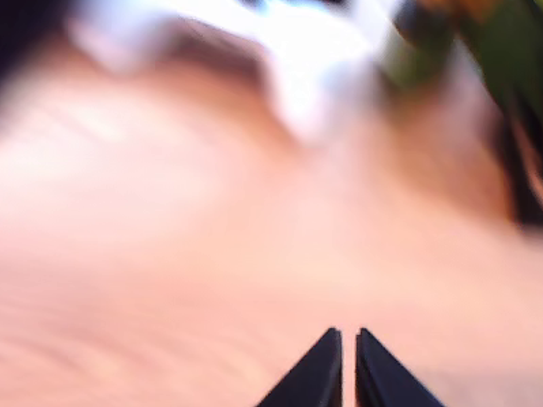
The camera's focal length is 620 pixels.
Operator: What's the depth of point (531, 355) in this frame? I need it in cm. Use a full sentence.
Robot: The range from the camera to point (531, 355) is 30.5 cm.
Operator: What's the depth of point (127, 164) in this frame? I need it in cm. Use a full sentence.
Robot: The range from the camera to point (127, 164) is 35.9 cm.
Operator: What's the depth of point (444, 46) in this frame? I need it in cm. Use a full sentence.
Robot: The range from the camera to point (444, 46) is 35.9 cm.
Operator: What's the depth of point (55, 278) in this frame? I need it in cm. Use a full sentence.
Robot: The range from the camera to point (55, 278) is 31.6 cm.
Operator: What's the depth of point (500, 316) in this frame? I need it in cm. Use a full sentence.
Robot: The range from the camera to point (500, 316) is 31.7 cm.
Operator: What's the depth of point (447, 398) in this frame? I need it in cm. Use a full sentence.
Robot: The range from the camera to point (447, 398) is 29.0 cm.
